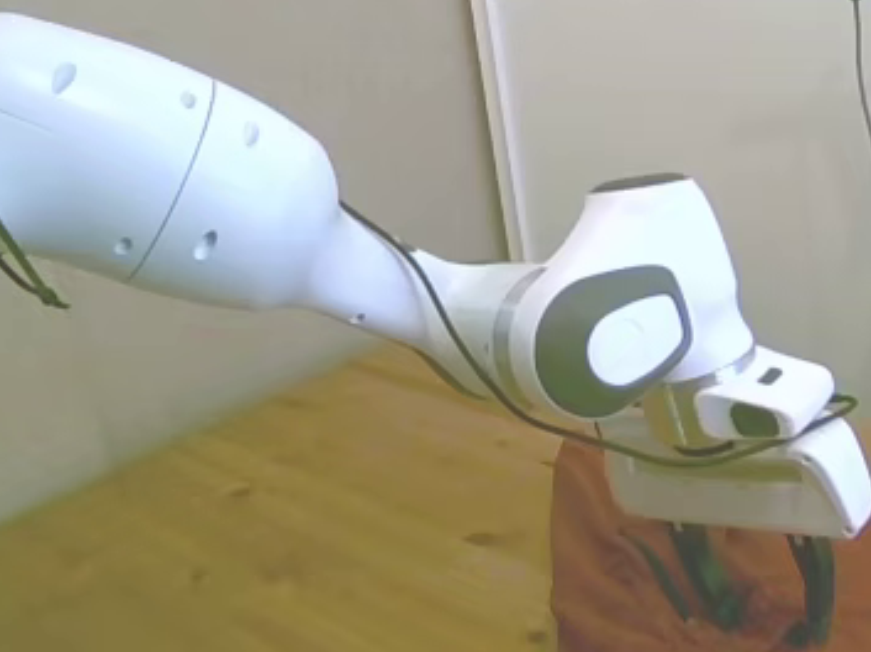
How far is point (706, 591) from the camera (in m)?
0.73
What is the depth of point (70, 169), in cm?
42.1
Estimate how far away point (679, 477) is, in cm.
69.8
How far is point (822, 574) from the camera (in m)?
0.66
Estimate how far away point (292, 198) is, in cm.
47.0
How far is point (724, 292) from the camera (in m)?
0.64
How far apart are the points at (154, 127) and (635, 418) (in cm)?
41.5
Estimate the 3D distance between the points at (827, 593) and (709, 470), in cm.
11.2
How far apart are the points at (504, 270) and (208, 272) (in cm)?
22.7
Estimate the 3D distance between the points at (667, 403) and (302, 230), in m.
0.28
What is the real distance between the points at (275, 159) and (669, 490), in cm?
39.2
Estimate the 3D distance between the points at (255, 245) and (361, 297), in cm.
15.5
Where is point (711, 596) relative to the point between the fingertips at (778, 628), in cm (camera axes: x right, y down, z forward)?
-4.6, -1.7, 1.6
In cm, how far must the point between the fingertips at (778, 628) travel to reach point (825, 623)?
5.4
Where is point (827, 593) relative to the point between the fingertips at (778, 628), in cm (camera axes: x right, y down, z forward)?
2.3, -4.3, -4.8
